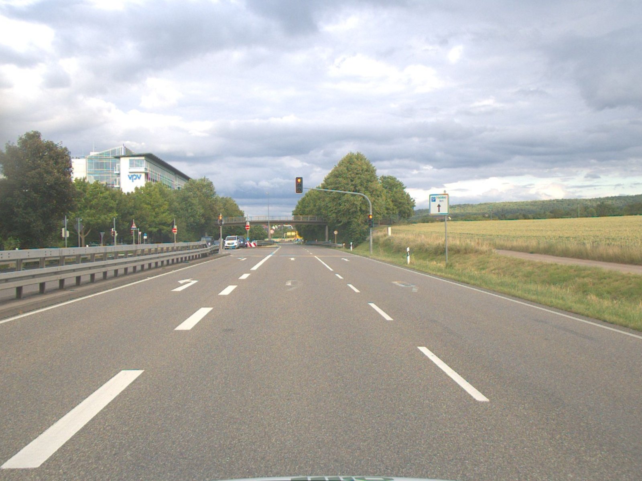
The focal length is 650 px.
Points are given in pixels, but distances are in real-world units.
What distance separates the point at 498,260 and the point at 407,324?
22.3m

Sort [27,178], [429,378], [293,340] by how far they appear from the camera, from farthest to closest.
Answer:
1. [27,178]
2. [293,340]
3. [429,378]

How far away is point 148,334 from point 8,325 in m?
2.78

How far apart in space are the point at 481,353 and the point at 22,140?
45.2 m

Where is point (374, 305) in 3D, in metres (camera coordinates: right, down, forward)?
(1.19, 1.37, 14.43)

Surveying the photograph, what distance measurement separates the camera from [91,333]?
1001 cm

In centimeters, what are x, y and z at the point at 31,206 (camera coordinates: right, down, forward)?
(-2031, -228, 4506)

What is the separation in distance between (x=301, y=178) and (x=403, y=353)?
161 ft

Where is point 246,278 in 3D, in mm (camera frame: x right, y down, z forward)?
(-2674, 1305, 23240)

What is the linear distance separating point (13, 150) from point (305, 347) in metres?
44.8

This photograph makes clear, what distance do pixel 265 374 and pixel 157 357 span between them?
5.83ft

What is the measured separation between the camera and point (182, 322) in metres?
11.4

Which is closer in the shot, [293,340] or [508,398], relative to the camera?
[508,398]

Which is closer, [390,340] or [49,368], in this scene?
[49,368]

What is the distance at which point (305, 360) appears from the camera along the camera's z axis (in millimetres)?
7899

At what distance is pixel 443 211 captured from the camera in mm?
32473

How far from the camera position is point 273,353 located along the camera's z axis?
27.5 feet

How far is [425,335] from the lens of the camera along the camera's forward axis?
10040 mm

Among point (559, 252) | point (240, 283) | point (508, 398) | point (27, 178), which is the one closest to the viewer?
point (508, 398)

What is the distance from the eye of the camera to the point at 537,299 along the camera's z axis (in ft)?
52.6

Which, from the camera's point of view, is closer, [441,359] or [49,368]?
[49,368]

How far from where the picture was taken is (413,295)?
1702cm

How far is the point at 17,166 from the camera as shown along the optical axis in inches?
1866
